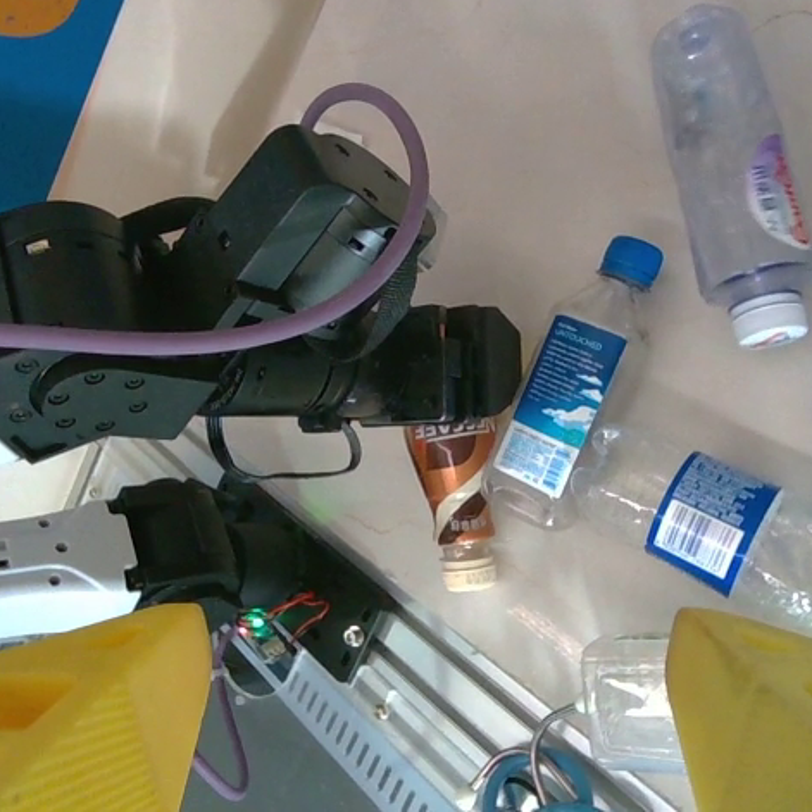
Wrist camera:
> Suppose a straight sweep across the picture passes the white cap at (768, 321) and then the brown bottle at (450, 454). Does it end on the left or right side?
left
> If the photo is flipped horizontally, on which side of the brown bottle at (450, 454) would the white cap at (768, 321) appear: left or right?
left
